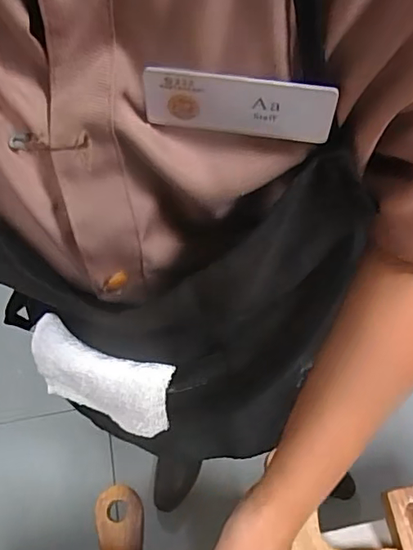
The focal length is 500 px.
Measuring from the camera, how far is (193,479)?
1.237 metres

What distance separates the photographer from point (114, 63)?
0.674 feet

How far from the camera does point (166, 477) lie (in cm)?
121.5

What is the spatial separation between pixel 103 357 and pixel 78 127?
0.260 metres

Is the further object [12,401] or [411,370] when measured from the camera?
[12,401]

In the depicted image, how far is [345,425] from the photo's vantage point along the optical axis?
0.333 metres

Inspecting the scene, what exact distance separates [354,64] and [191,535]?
119.3 centimetres

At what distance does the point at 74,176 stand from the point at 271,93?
0.307 ft

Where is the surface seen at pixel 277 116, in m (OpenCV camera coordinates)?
(0.029, -0.064, 0.200)

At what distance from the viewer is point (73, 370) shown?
43.2 centimetres

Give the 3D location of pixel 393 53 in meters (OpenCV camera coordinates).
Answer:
(0.064, -0.076, 0.170)

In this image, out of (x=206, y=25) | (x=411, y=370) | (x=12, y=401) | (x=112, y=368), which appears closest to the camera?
(x=206, y=25)

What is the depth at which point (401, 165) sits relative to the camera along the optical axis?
10.17 inches

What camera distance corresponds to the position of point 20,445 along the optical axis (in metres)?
1.282

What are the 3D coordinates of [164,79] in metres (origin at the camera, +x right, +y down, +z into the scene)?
(-0.016, -0.076, 0.195)

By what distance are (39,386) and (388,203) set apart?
127.4cm

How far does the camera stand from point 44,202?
23.5cm

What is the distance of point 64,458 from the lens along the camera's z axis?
4.324 feet

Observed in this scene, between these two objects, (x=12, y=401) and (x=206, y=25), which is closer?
(x=206, y=25)

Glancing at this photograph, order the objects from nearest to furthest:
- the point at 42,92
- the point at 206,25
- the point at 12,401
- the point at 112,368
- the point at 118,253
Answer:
the point at 206,25, the point at 42,92, the point at 118,253, the point at 112,368, the point at 12,401

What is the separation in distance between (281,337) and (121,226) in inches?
9.37

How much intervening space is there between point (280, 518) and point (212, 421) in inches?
9.81

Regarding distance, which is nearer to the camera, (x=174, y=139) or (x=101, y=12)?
(x=101, y=12)
